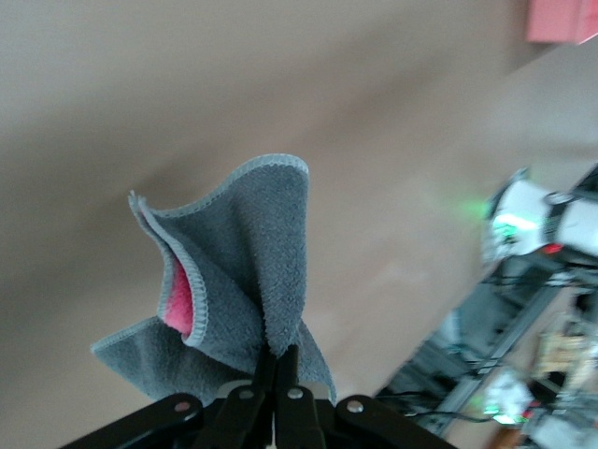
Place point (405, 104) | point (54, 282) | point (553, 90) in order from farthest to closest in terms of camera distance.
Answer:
point (553, 90)
point (405, 104)
point (54, 282)

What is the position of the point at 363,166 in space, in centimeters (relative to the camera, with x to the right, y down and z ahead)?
(10.3, -10.4, 60.5)

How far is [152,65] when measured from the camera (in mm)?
377

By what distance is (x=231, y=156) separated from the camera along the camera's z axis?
463 mm

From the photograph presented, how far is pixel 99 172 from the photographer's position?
381mm

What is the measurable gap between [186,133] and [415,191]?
463 millimetres

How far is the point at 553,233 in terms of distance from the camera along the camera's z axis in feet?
2.792

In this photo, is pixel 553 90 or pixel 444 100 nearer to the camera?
pixel 444 100

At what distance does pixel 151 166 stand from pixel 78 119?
84 millimetres

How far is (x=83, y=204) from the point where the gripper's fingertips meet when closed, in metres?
0.322

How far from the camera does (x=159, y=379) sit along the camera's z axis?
0.174 metres

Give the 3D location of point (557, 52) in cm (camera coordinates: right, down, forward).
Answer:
(63.0, -43.3, 88.6)

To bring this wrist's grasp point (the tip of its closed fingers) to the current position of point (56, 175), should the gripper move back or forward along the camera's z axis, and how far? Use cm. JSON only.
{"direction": "forward", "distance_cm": 19.4}

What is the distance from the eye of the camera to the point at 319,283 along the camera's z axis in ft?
2.096

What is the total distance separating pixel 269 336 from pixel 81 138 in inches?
12.73

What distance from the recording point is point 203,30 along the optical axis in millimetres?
396

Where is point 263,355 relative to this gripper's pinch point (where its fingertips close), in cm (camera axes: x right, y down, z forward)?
(-0.6, -1.0, -1.6)

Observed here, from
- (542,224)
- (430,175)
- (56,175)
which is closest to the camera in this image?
(56,175)

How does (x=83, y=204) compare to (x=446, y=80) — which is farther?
(x=446, y=80)

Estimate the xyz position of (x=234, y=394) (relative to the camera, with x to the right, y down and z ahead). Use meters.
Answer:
(-0.022, 0.054, 0.117)

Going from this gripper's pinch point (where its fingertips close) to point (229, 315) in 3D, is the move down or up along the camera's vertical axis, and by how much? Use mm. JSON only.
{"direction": "up", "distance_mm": 25}

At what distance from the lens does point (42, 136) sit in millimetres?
342

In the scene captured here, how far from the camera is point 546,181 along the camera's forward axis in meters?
1.104

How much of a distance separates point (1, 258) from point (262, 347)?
1.124 ft

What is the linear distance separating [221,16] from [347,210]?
0.344 metres

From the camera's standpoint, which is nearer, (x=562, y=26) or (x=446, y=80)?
(x=446, y=80)

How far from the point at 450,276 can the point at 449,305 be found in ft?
0.344
